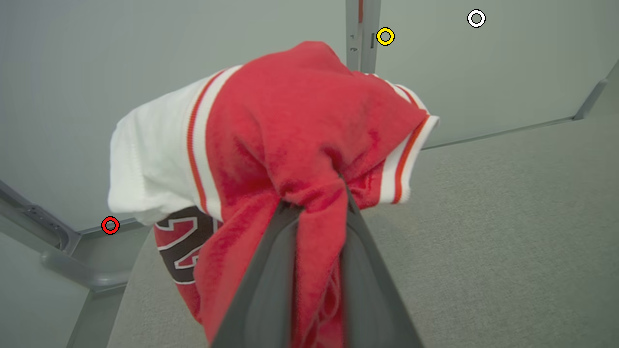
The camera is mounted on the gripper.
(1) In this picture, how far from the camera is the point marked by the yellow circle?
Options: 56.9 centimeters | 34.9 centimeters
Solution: 56.9 centimeters
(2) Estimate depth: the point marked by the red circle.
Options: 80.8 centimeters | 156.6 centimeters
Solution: 80.8 centimeters
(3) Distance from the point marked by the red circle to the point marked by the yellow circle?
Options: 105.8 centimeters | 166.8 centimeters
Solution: 105.8 centimeters
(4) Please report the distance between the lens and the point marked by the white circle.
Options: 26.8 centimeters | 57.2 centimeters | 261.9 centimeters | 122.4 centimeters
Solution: 57.2 centimeters
